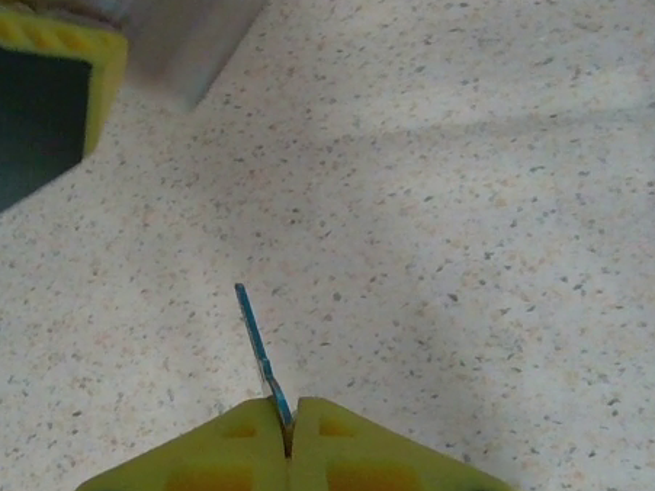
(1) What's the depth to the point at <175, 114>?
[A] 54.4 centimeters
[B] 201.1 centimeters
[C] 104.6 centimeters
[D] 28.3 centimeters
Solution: D
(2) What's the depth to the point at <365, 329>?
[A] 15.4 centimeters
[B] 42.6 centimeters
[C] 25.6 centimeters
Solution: C
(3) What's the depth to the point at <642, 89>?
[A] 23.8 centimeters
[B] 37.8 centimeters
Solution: A
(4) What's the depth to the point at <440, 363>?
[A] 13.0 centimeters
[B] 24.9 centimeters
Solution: B
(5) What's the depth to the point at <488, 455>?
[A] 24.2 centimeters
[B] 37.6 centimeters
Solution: A
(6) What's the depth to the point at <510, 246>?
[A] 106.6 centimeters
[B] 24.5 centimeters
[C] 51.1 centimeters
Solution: B
